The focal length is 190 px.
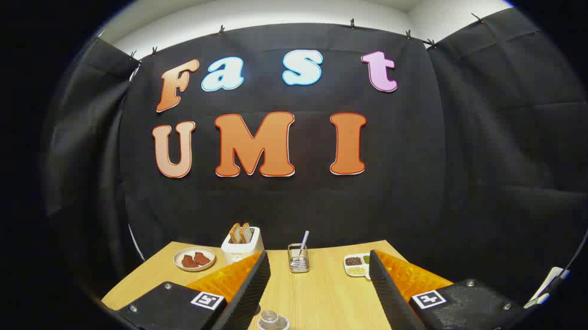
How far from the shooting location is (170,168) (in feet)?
2.817

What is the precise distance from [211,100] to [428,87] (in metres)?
1.115

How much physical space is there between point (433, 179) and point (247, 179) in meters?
0.865

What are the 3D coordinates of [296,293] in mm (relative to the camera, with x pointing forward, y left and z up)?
(459, 8, -434)

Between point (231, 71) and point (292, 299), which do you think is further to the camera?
point (231, 71)

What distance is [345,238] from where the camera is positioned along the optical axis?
30.84 inches

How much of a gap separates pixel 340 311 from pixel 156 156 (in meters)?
1.114

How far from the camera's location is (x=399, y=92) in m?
0.792

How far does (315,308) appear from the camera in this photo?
0.376m

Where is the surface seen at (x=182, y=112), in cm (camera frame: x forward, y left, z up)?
(85.2, 58.2, 31.1)

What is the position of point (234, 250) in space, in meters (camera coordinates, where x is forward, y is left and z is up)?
(0.535, 0.195, -0.298)

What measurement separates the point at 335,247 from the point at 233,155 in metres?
0.650

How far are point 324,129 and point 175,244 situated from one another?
994 millimetres

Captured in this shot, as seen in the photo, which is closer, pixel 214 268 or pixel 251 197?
pixel 214 268

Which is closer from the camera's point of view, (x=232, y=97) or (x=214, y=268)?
(x=214, y=268)

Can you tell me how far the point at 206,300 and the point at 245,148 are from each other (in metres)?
0.781

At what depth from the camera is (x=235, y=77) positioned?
830 mm

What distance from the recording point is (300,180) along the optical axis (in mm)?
796

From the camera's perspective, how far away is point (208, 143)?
83.2 cm

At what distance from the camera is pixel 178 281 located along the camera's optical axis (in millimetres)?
475

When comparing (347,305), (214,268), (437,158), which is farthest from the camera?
(437,158)

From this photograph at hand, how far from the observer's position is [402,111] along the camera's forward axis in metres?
0.786

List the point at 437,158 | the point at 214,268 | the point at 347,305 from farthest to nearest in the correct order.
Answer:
the point at 437,158, the point at 214,268, the point at 347,305
